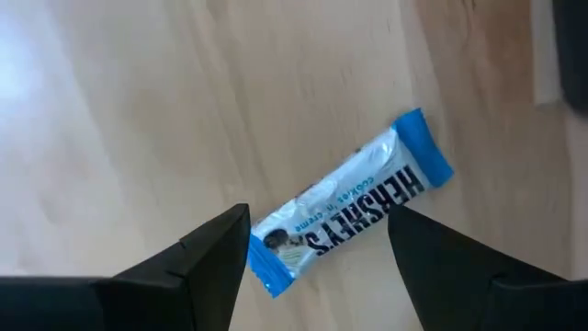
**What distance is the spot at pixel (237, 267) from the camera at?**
89 millimetres.

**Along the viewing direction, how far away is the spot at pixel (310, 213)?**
122 millimetres.

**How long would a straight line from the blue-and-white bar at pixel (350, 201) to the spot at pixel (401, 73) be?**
53 millimetres.

